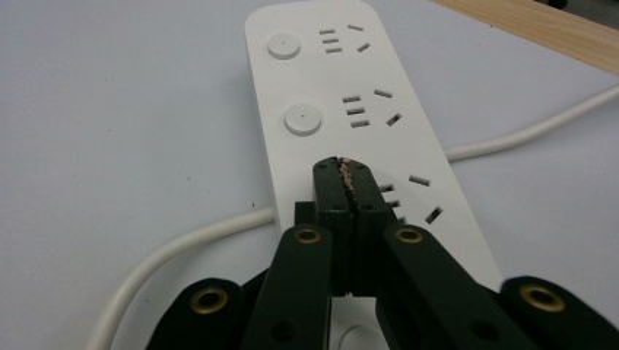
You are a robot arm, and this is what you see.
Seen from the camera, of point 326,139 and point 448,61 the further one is point 448,61.
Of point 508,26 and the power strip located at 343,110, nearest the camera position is the power strip located at 343,110.
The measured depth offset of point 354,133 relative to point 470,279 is 5.4 cm.
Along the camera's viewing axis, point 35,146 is 17.1 cm out.
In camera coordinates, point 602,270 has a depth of 14.0 cm.
